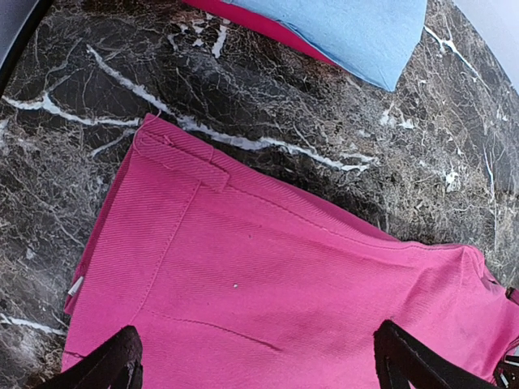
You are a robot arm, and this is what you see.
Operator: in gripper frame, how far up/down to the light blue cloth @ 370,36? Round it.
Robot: 5 inches up
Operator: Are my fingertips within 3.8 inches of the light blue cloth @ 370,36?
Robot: nope
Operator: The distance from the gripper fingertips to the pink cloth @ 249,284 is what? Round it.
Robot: around 3 inches
